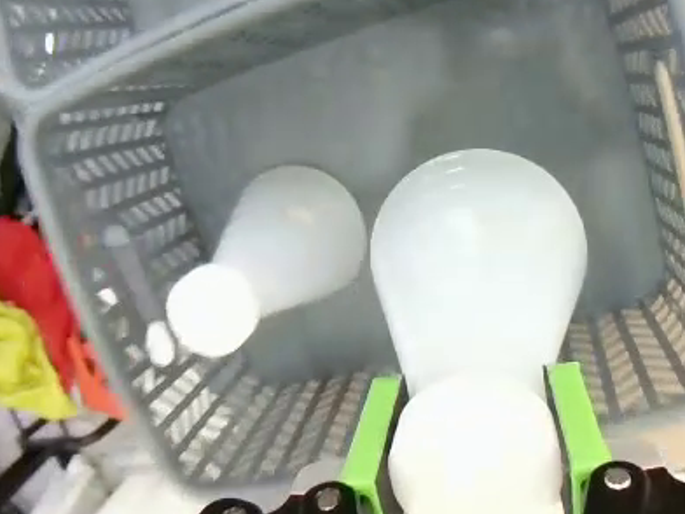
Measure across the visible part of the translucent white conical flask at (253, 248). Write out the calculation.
Actual size ≈ 5.8 cm
Edge pixels: (233, 212), (288, 308)
Size in pixels = √((288 - 233)² + (308 - 212)²) = 111 px
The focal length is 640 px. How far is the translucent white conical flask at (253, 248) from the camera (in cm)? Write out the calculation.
Distance from the camera = focal length · actual size / size in pixels = 640 · 5.8 / 111 = 33.4 cm
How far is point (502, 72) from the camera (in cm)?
35.0
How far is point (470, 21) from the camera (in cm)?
34.4
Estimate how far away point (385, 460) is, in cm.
12.2
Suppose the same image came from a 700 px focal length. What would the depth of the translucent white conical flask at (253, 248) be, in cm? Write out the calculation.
Distance from the camera = focal length · actual size / size in pixels = 700 · 5.8 / 111 = 36.6 cm
